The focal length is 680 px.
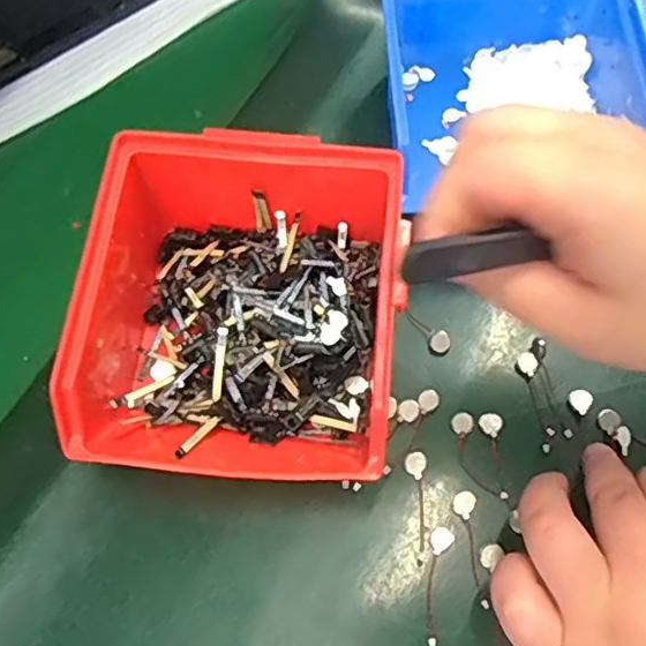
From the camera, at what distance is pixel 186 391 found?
0.987 feet

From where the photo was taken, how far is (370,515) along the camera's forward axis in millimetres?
282

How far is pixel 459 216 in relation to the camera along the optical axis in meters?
0.20

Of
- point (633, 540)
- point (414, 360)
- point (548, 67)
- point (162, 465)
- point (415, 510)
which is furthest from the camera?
point (548, 67)

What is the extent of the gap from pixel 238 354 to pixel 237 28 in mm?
223

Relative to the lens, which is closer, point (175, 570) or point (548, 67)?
point (175, 570)

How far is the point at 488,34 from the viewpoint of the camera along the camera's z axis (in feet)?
1.22

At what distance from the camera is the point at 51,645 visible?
0.873 ft

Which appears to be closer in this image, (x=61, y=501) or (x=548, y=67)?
(x=61, y=501)

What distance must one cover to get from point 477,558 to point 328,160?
0.576ft

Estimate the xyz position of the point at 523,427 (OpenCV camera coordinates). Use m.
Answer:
(0.089, 0.046, 0.291)

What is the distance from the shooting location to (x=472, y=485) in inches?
11.06

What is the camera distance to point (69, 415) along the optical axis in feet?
0.82

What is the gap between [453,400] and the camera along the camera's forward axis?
11.76 inches

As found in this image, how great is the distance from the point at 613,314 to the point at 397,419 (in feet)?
0.42

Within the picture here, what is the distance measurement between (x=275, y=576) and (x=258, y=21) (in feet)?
1.04

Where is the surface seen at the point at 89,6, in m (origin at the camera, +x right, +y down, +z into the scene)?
(-0.140, -0.191, 0.434)

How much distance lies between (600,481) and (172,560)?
0.17 metres

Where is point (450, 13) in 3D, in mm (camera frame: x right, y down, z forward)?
(68, -162, 361)

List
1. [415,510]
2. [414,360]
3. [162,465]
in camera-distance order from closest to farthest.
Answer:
[162,465]
[415,510]
[414,360]

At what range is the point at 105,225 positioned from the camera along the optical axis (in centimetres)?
27.2

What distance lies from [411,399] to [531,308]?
0.11 meters

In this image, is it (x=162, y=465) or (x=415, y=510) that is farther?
(x=415, y=510)
